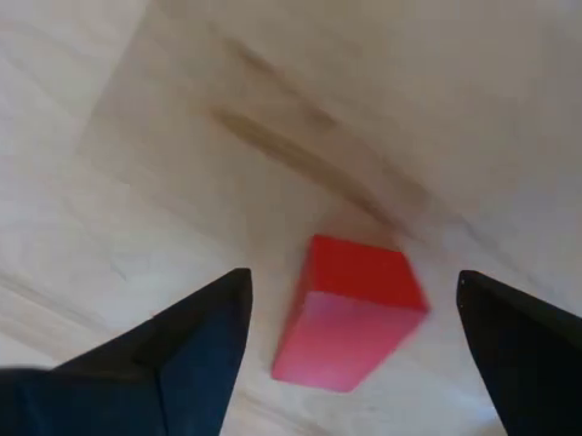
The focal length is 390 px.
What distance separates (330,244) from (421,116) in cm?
4.4

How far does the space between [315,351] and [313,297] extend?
2.5 cm

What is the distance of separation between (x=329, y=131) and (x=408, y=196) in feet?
0.095

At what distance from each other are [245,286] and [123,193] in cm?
4.9

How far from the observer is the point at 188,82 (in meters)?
0.101

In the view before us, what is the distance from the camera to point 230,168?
0.361 feet

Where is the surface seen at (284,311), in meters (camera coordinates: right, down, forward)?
(-0.002, 0.031, 0.132)

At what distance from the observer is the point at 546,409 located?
0.220 feet

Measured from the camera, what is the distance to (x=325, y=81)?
0.097m

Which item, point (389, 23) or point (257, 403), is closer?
point (389, 23)

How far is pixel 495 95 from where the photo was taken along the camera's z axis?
94 millimetres

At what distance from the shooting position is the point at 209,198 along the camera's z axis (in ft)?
0.375

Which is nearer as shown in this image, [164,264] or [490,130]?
[490,130]

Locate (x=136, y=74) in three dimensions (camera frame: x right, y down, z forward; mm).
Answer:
(-38, -36, 101)

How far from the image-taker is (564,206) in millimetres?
105

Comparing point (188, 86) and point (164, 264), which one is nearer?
point (188, 86)

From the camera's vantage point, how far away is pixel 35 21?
9.7 centimetres
